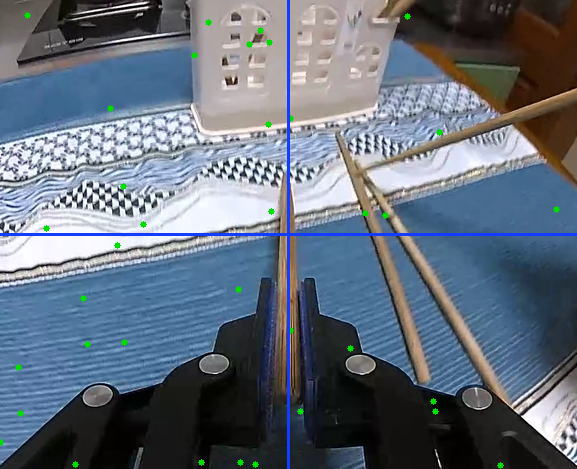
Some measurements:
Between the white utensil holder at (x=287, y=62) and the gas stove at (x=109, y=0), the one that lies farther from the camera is the gas stove.
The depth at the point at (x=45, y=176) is 27.2 cm.
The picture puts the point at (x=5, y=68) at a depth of 43.1 cm.
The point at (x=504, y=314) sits 24.2 cm from the camera.
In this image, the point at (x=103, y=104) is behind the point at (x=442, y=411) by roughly 28.0 cm.
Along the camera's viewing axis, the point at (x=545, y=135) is 85.0 cm out.
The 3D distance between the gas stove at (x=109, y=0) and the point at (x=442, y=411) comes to 78.5 cm.
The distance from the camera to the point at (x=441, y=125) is 37.5 cm.
